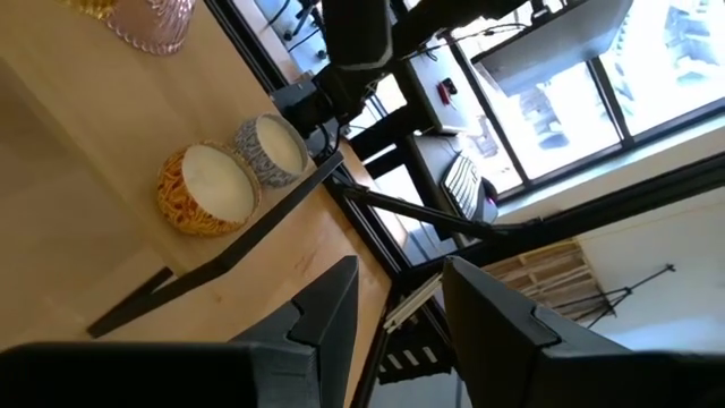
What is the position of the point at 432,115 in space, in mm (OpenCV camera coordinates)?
(171, -240, 949)

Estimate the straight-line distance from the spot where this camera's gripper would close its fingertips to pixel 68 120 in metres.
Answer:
0.213

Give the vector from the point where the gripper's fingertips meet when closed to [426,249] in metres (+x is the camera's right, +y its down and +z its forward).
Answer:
(0.134, 0.081, 0.761)

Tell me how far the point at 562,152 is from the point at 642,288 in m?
1.364

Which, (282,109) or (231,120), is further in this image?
(282,109)

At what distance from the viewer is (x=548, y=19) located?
0.831 meters

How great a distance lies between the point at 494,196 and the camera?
1460mm

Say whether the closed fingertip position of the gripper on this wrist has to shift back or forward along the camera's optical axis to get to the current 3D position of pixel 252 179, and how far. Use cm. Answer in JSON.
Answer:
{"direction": "forward", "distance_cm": 15.0}

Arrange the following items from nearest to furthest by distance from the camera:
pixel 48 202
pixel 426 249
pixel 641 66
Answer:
1. pixel 48 202
2. pixel 426 249
3. pixel 641 66

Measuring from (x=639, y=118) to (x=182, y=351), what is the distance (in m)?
3.730

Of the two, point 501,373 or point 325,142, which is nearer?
point 501,373

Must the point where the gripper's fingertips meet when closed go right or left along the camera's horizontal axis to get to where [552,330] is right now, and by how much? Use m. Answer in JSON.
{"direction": "right", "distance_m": 0.022}

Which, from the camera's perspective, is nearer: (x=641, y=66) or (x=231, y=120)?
(x=231, y=120)

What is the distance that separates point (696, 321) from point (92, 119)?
422.3 cm

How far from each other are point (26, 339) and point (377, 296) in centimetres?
48.9

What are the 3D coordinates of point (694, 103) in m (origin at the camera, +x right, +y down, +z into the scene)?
(2.512, -0.794, 2.771)

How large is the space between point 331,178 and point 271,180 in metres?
0.370

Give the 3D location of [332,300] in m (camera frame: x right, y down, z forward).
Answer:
(-0.007, 0.019, 0.074)

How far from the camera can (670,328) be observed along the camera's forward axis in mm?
3168

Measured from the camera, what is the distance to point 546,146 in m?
3.282

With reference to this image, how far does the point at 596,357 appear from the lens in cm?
4.6

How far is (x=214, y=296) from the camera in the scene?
400 mm

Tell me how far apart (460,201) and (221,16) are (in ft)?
2.374

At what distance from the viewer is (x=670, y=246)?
9.651ft

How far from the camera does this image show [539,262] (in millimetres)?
3446

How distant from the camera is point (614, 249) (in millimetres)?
3133

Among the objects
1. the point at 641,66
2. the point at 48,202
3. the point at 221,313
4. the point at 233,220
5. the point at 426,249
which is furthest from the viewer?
the point at 641,66
